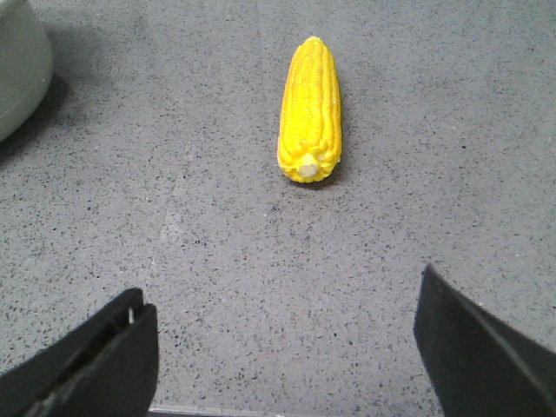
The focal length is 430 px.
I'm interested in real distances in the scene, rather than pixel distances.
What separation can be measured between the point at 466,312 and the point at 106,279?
0.851ft

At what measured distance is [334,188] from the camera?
34.1cm

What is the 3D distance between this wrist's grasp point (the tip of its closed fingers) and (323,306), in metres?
0.169

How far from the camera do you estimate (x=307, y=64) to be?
37.1 centimetres

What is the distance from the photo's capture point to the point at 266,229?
318 millimetres

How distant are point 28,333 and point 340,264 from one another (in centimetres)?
20.7

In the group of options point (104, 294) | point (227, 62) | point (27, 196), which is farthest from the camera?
point (227, 62)

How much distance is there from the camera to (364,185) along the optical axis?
1.122ft

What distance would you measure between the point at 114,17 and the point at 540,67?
0.476 m

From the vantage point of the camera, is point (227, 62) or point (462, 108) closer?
point (462, 108)

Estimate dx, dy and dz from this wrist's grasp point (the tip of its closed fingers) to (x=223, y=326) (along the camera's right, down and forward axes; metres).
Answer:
(-0.036, 0.049, 0.156)

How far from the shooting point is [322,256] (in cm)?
30.2

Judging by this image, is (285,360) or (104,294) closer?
(285,360)

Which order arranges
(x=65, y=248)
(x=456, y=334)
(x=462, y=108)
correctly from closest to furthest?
(x=456, y=334)
(x=65, y=248)
(x=462, y=108)

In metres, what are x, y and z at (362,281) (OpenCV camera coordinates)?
(0.059, 0.056, 0.288)

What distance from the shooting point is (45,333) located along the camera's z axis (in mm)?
274

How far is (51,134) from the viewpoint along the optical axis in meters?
0.392

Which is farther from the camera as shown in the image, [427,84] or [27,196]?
[427,84]

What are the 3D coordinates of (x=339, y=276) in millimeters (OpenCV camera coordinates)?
(44, 53, 292)

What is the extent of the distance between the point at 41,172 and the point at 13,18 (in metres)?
0.122

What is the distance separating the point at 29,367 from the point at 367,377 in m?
0.211

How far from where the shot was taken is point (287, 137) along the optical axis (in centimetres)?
32.1

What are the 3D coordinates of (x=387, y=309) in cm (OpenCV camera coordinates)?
(7.2, 7.1, 27.5)

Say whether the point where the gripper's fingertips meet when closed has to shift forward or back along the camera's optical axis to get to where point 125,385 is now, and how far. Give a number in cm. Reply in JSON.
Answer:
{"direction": "back", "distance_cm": 2.0}

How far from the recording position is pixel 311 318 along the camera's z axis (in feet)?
0.897

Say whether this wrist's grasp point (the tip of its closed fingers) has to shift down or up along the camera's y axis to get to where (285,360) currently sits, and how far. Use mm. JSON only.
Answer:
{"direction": "down", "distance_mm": 65}

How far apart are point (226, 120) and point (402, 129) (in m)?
0.160
